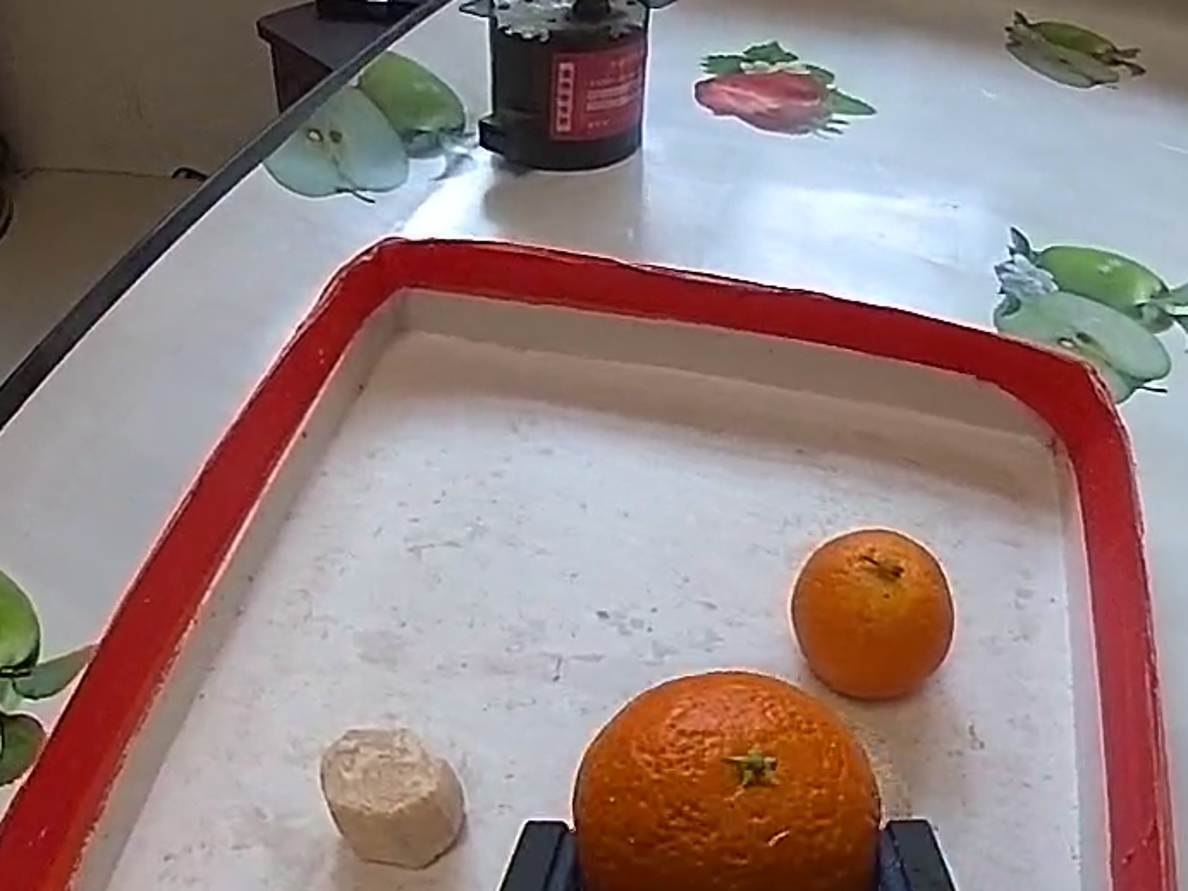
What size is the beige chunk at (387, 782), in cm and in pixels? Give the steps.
Real size ≈ 2.9 cm
Edge pixels: (360, 728), (429, 866)
Size in pixels = √((429 - 360)² + (866 - 728)²) = 154 px
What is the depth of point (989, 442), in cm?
28.5
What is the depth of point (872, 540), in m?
0.22
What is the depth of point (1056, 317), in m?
0.33
